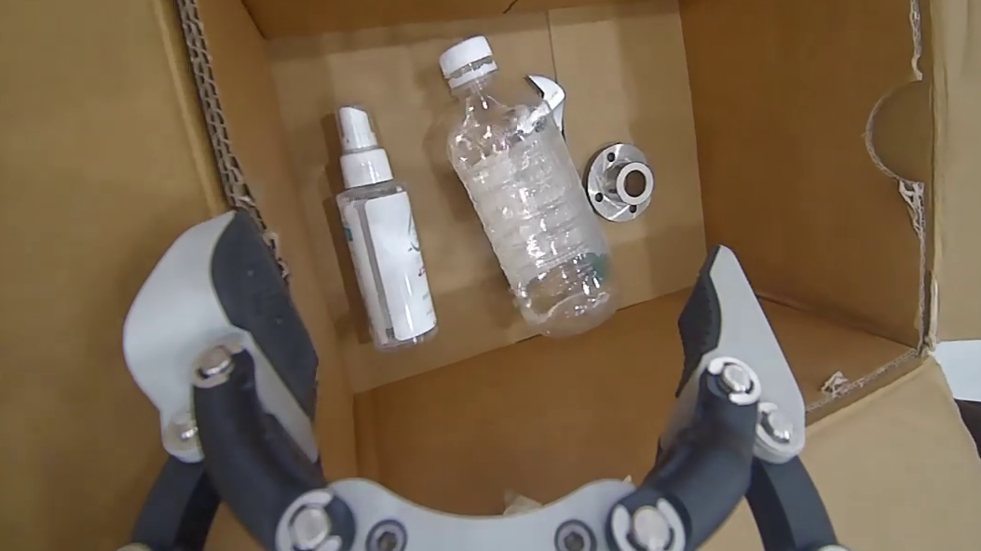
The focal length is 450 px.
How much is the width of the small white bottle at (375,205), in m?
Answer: 0.039 meters, roughly.
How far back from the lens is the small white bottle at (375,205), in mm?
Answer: Looks like 237 millimeters.
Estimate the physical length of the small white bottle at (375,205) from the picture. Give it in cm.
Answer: Roughly 13.5 centimeters.
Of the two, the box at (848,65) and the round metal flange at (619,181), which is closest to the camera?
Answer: The box is closer.
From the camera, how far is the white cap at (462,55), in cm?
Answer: Somewhere near 24.4 centimeters.
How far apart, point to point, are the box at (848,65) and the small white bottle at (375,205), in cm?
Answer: The distance is about 26.0 centimeters.
